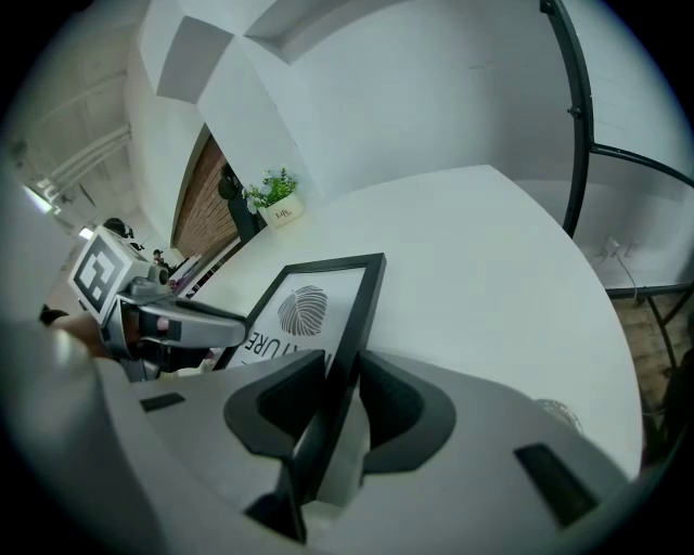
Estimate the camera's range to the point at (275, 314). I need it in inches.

6.9 inches or so.

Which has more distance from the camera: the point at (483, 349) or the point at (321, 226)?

The point at (321, 226), I'd say.

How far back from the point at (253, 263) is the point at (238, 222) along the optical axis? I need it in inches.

Approximately 23.7 inches.

